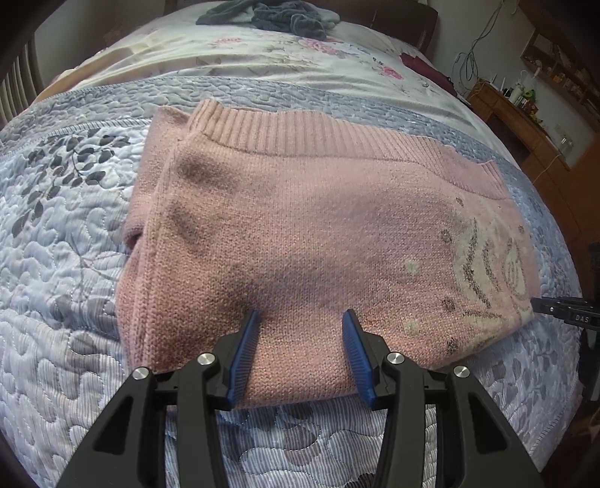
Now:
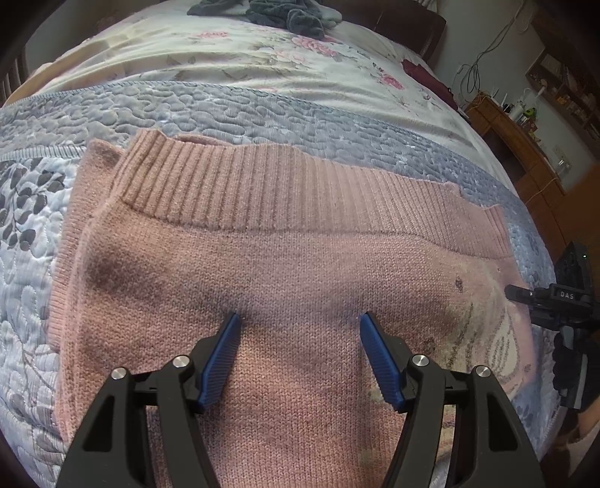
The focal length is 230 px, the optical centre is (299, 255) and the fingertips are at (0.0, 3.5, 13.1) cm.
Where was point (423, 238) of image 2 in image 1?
[424, 167]
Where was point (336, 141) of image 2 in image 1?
[349, 117]
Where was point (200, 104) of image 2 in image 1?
[237, 91]
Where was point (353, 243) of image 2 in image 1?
[372, 163]
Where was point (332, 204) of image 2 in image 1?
[354, 143]
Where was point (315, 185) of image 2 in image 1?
[340, 133]
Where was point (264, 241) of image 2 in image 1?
[310, 162]
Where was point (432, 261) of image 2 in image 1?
[434, 179]
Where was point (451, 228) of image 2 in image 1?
[448, 168]
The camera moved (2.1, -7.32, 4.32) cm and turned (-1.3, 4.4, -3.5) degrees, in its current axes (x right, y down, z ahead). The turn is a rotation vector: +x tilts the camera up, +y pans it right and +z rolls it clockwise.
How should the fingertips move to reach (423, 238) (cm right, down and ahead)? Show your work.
In image 1: (424, 167)
Lens distortion: too large to triangulate
Depth by eye: about 15.8 cm
Right of the camera: about 9.5 cm
Down from the camera: about -1.3 cm
From the fingertips = (right, down, depth) - fingertips = (9.5, -1.3, 15.8) - (0.0, 3.5, 13.1) = (9.5, -4.8, 2.7) cm
Between the fingers? no
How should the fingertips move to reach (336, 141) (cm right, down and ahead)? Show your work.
In image 1: (349, 117)
Lens distortion: too large to triangulate
Depth by eye: about 26.6 cm
Right of the camera: about 4.7 cm
Down from the camera: about -14.6 cm
From the fingertips = (right, down, depth) - fingertips = (4.7, -14.6, 26.6) - (0.0, 3.5, 13.1) = (4.7, -18.1, 13.5) cm
Between the fingers? no
